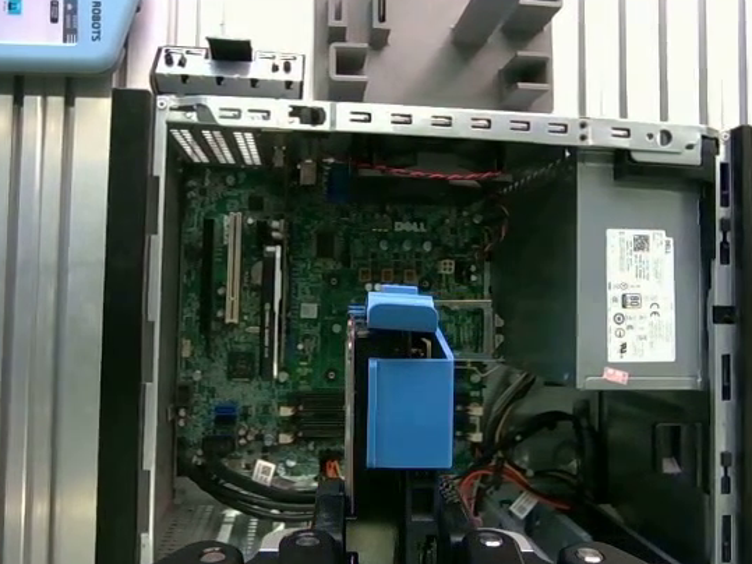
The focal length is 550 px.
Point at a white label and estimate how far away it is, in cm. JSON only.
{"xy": [639, 254], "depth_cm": 32.3}
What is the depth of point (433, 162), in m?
0.311
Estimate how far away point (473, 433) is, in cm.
43.7
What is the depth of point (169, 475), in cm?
41.4
